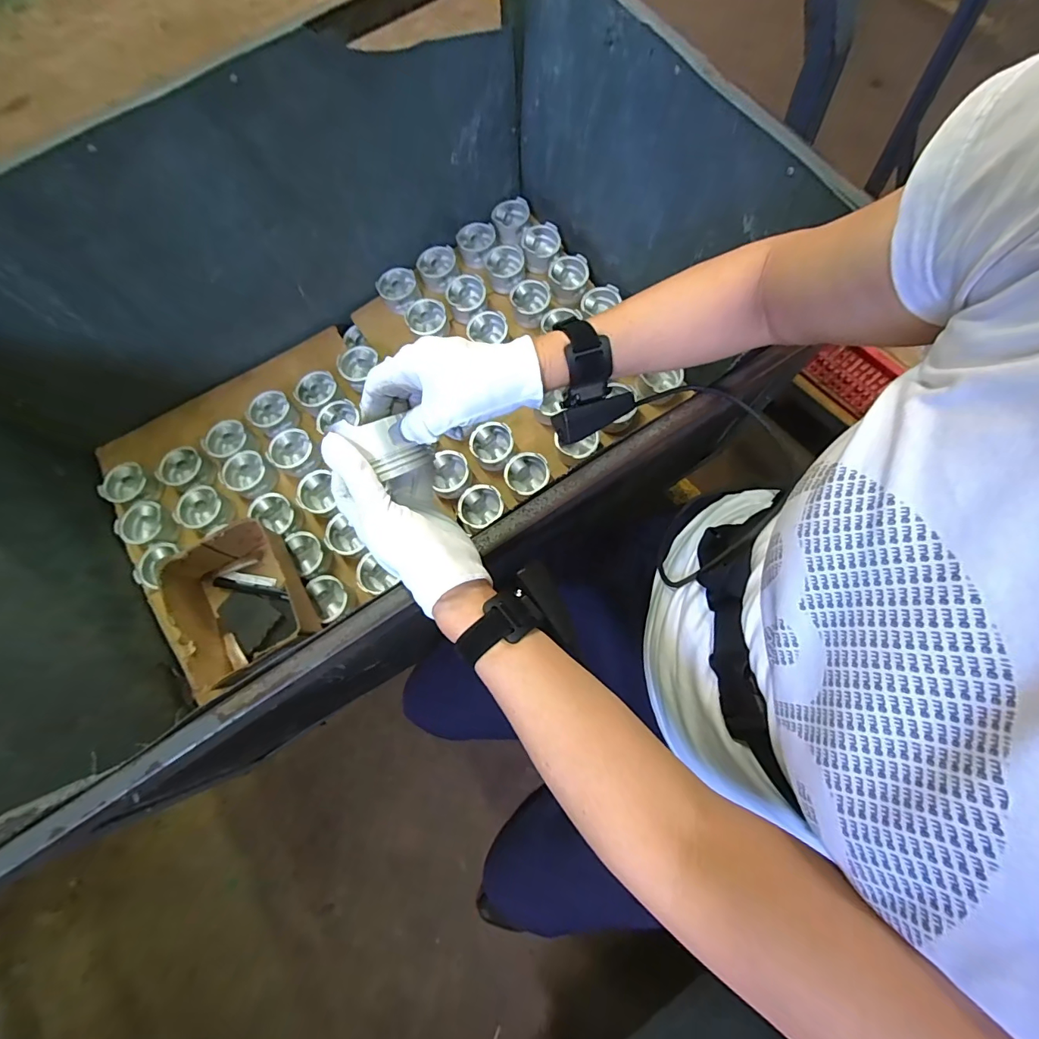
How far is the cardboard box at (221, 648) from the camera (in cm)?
72.3
